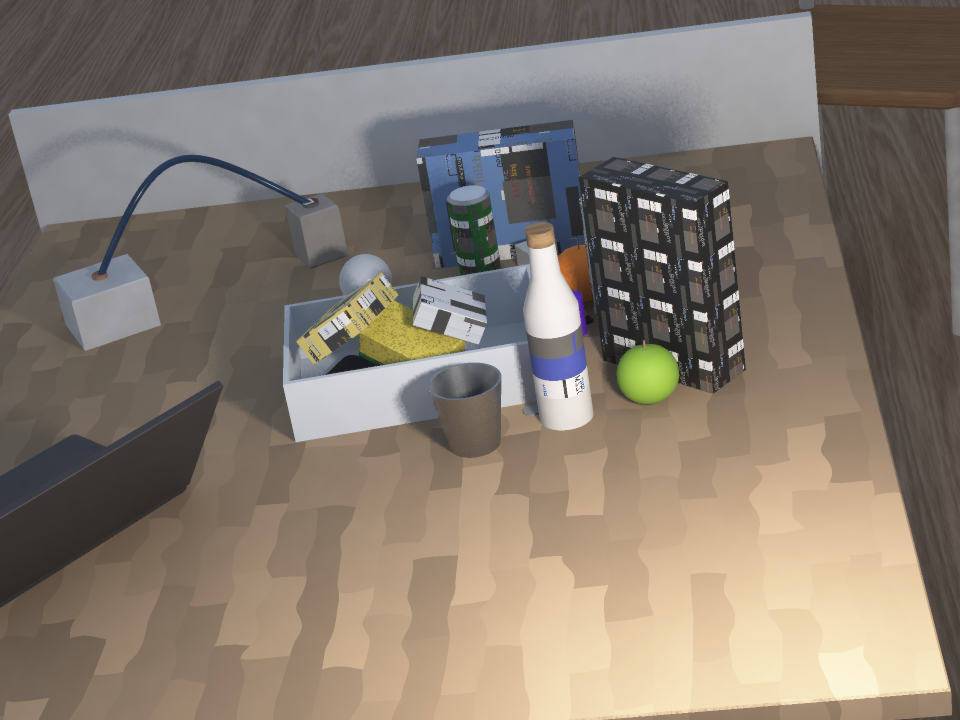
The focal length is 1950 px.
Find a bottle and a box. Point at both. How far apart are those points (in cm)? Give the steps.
Bottle: pixel (555, 337), depth: about 207.6 cm
Box: pixel (665, 267), depth: about 211.4 cm
Gap in the image plane: about 14.3 cm
Depth gap = 211.4 - 207.6 = 3.8 cm
Total distance = sqrt(gap in the image plane^2 + depth gap^2) = sqrt(14.3^2 + 3.8^2) = 14.8 cm
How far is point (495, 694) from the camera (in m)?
1.75
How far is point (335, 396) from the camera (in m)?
2.17
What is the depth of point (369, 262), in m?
2.44
